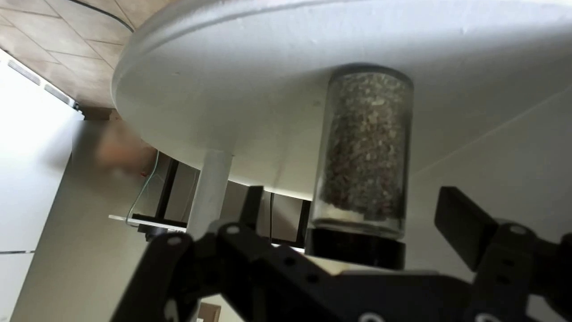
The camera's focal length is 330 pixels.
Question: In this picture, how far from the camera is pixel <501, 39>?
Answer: Around 12.5 centimetres

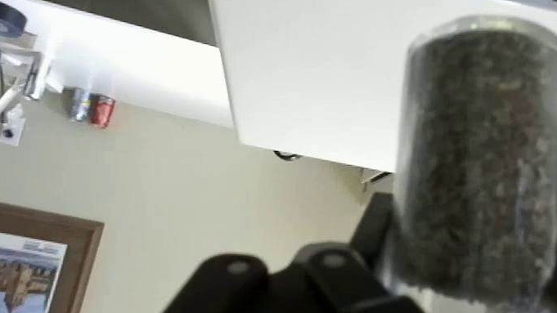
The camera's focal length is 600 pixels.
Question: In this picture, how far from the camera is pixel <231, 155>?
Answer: Around 259.1 centimetres

